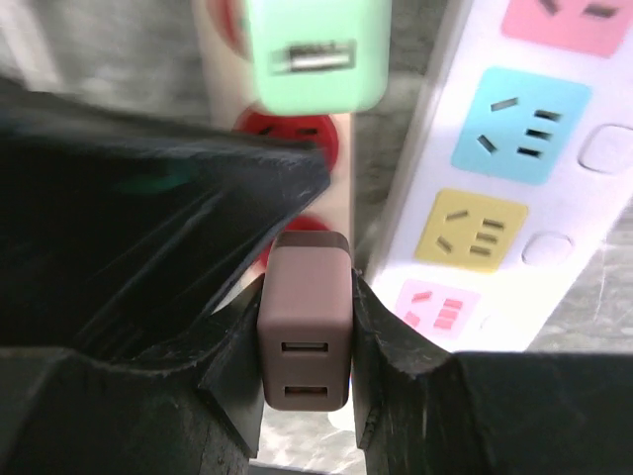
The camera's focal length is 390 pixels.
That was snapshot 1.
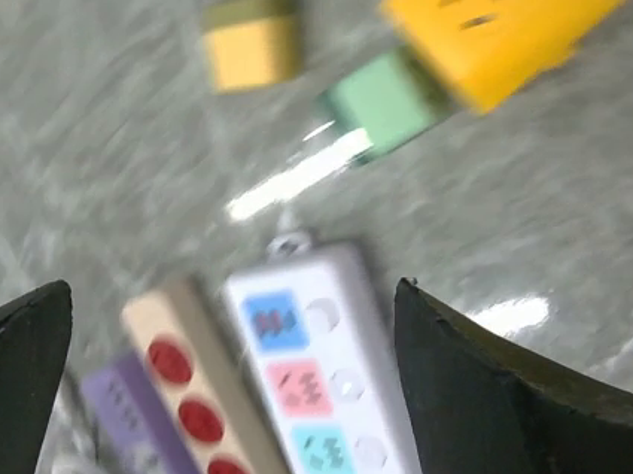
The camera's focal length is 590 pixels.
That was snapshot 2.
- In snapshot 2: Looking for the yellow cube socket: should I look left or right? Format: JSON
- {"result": "right"}
